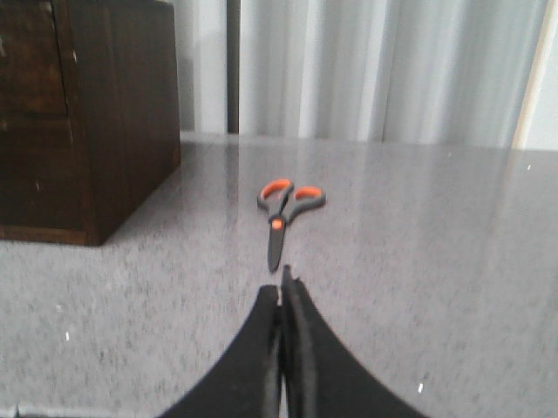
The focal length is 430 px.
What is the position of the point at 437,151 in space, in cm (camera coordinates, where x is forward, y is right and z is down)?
(75.5, 28.1, -8.4)

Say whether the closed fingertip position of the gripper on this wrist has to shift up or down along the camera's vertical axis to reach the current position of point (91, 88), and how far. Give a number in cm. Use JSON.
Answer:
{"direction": "up", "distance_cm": 12.1}

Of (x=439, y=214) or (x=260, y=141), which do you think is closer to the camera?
(x=439, y=214)

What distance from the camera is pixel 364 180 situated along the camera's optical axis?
600 millimetres

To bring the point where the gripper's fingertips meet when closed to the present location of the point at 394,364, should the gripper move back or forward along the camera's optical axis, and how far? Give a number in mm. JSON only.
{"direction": "forward", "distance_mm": 155}

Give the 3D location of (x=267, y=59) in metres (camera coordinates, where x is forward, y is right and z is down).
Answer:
(0.749, -0.016, -0.242)

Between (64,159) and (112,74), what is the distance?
0.09m

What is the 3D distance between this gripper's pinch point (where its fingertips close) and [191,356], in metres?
0.18

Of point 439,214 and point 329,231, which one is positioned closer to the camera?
point 329,231

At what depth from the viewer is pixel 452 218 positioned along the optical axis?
19.22 inches

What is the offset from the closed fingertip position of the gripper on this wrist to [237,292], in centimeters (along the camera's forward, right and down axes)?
(21.9, -3.3, 4.1)

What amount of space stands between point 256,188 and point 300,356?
475 millimetres

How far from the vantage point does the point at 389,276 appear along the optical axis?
367 mm

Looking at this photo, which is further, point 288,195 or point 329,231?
point 288,195

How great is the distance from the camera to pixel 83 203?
369mm

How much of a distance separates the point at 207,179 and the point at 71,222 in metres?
0.22

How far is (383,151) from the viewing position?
74.3 centimetres

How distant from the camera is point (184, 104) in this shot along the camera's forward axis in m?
0.79

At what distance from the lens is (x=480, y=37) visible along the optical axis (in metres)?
0.72

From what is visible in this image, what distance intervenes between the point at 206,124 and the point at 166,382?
600 mm

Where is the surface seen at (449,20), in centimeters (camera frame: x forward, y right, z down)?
(71.1, 28.4, -29.3)

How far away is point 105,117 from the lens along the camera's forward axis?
375 mm

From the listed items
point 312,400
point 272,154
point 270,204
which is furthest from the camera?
point 272,154

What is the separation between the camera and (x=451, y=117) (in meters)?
0.78

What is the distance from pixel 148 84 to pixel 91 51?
12.7 cm

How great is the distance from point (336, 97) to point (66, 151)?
0.52 metres

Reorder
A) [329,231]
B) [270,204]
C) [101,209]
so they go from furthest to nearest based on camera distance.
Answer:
[270,204] → [329,231] → [101,209]
